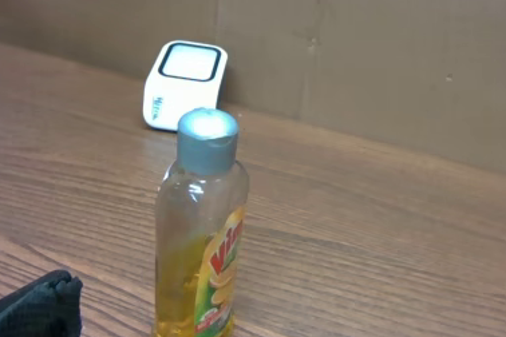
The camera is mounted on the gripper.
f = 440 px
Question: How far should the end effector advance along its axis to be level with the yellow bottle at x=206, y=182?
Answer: I'd say 12.1 cm.

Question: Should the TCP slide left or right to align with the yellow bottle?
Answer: The yellow bottle? left.

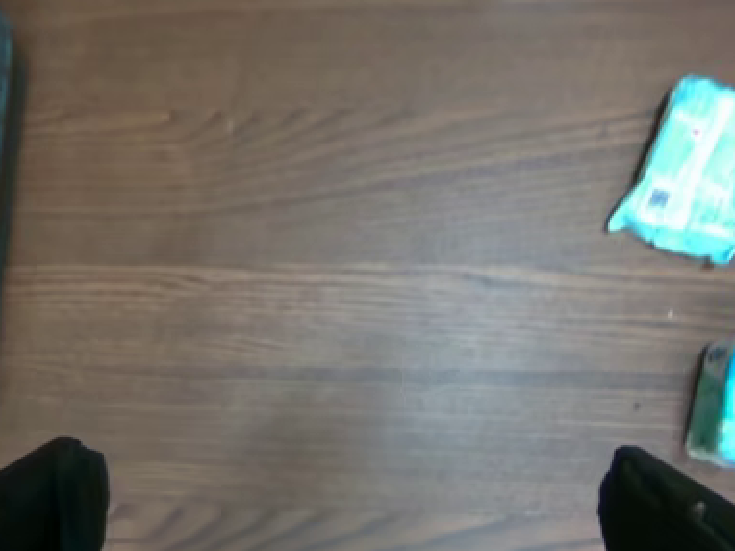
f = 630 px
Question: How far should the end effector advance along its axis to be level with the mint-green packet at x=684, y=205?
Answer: I'd say 31.8 cm.

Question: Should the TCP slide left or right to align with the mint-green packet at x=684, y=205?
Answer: The mint-green packet at x=684, y=205? right.

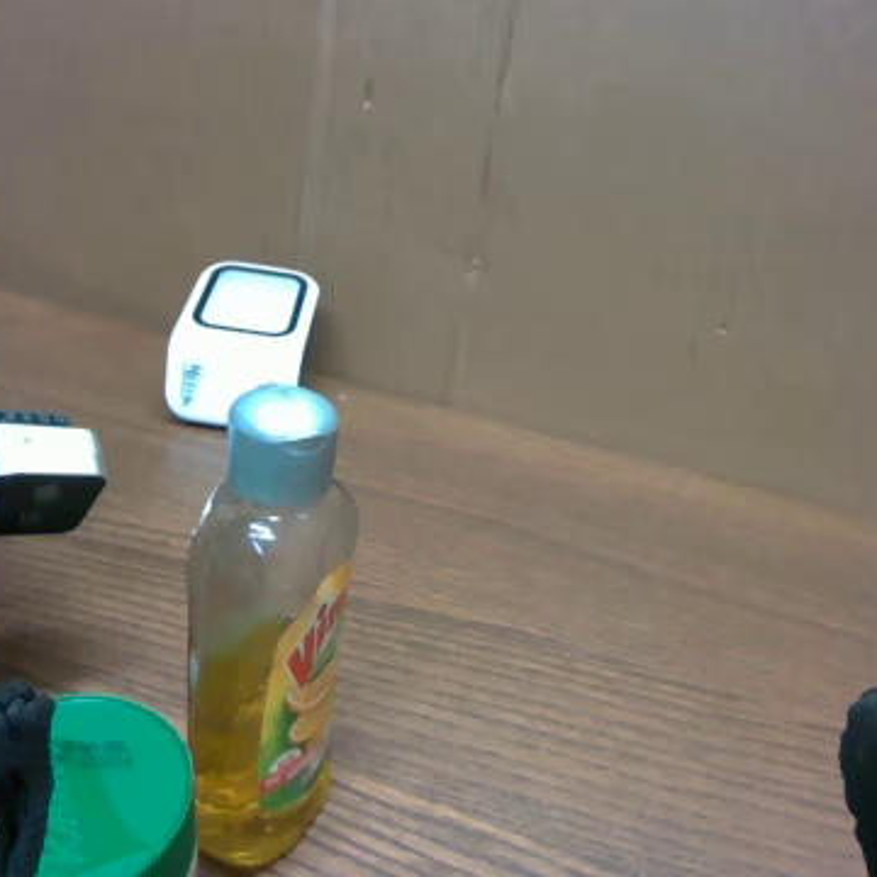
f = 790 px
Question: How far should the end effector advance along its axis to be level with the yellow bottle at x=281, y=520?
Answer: I'd say 12.1 cm.

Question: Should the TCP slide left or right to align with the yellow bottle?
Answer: The yellow bottle? left.

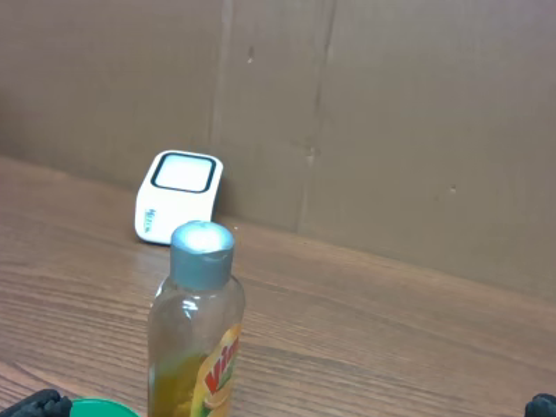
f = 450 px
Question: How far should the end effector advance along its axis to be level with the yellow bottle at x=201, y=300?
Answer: I'd say 12.0 cm.

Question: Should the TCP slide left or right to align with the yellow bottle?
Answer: The yellow bottle? left.

